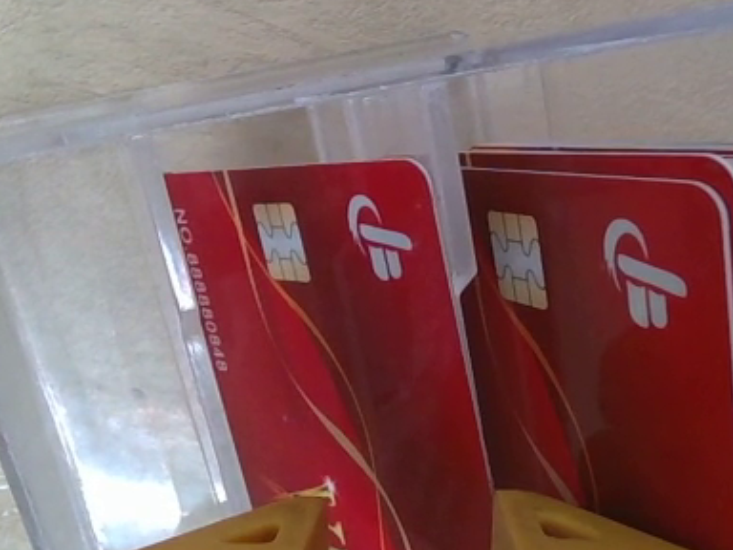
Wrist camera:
dist the spot at pixel [394, 377] to the spot at pixel [197, 180]? Answer in centimeters. A rough figure will do. Just the number. 4
The spot at pixel [613, 211] — depth? Answer in centimeters. A rough figure will do. Just the number. 7
Could you estimate how far the spot at pixel [705, 421] is from the camera? Answer in centimeters. A rough figure will do. Just the number. 7
Quick one: depth of the spot at pixel [283, 8]? Answer in centimeters. A rough figure will do. Just the number. 13
Find the distance between the spot at pixel [315, 90] and the spot at pixel [705, 421]. Answer in centimeters. A rough figure will do. Just the number. 9
Tell me the depth offset from the spot at pixel [495, 289] to the spot at pixel [197, 180]. Answer in centimeters. A rough figure will do. Just the number. 2
From this vantage point, how far off is the spot at pixel [394, 377]? Answer in centimeters. A rough figure will do. Just the number. 9
